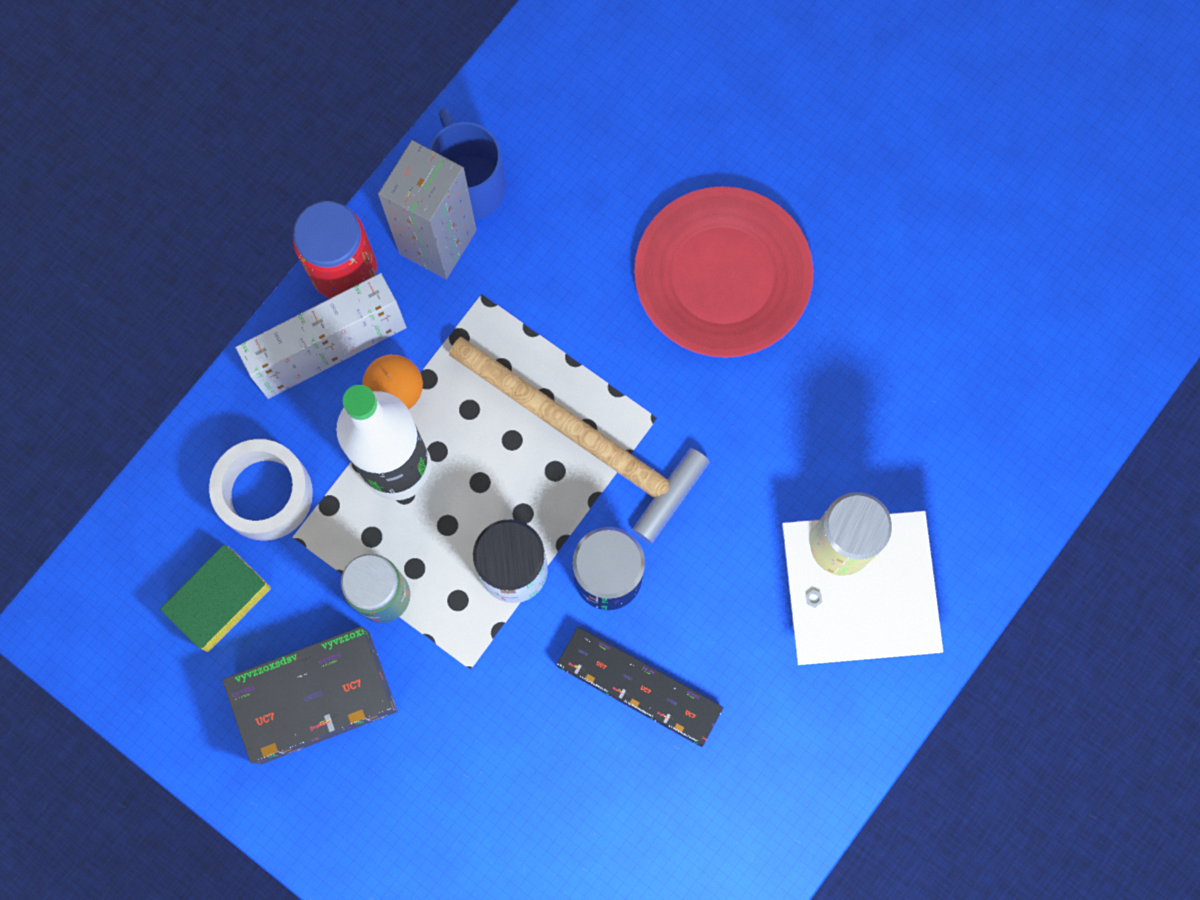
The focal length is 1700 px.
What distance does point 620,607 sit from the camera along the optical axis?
182.7cm

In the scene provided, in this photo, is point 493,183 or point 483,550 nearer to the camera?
point 483,550

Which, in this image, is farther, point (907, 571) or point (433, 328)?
point (433, 328)

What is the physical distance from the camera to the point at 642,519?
6.020ft

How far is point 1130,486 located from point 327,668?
1.572 metres

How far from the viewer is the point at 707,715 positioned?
177.8 centimetres

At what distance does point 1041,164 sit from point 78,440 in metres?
1.660

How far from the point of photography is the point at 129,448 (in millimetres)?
2824

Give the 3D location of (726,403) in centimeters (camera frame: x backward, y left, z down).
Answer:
(-188.6, -14.0, -5.2)

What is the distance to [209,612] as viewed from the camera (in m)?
1.799

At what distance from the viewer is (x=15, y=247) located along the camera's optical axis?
9.508 feet

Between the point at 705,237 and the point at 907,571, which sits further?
the point at 705,237

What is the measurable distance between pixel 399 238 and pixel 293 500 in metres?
0.308

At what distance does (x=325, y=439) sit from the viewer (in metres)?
1.878

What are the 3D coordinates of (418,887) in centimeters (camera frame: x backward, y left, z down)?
(-177.6, 19.0, 45.7)

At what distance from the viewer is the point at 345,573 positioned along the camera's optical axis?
172.6 cm

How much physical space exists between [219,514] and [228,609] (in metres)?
0.102

